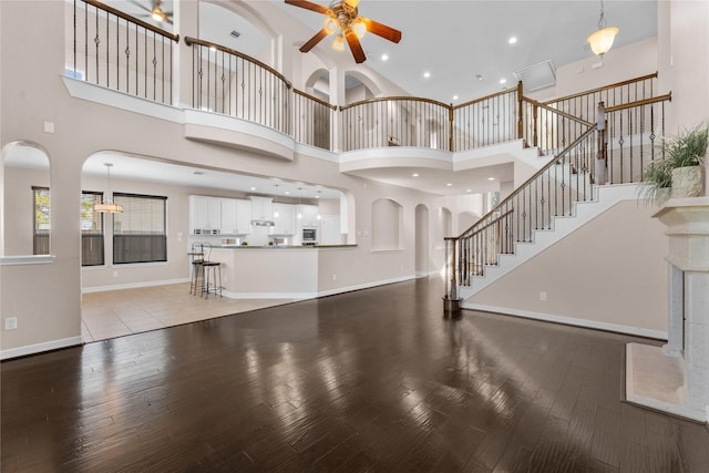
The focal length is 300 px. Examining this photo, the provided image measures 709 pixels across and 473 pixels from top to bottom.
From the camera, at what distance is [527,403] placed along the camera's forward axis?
7.57 feet

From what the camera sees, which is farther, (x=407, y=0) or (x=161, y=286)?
(x=161, y=286)

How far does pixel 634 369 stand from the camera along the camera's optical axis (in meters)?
2.83

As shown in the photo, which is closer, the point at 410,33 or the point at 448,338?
the point at 448,338

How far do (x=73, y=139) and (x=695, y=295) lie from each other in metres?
6.05

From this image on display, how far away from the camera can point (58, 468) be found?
5.46 feet

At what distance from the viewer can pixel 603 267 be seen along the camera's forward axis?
409cm

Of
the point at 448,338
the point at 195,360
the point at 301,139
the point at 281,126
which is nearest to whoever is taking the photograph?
the point at 195,360

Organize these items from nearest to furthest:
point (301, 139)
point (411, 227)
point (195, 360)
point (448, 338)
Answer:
point (195, 360) → point (448, 338) → point (301, 139) → point (411, 227)

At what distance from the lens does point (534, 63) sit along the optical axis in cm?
768

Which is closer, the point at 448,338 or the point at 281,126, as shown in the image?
the point at 448,338

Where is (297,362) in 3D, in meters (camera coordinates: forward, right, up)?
(3.06, -0.58, -1.29)

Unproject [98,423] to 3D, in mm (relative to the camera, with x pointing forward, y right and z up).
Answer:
(2061, -1771, -1293)

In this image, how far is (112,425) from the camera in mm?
2039

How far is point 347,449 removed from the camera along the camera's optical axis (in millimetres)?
1820

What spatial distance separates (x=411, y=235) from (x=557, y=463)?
7.67m

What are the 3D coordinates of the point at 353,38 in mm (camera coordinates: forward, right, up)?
(3738, -7, 2484)

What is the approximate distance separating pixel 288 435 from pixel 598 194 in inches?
188

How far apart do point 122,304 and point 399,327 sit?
5345 millimetres

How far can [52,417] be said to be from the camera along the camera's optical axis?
2.13 meters

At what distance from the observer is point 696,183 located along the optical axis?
222 centimetres

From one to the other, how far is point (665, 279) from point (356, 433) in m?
4.32

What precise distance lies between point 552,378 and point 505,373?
394 mm
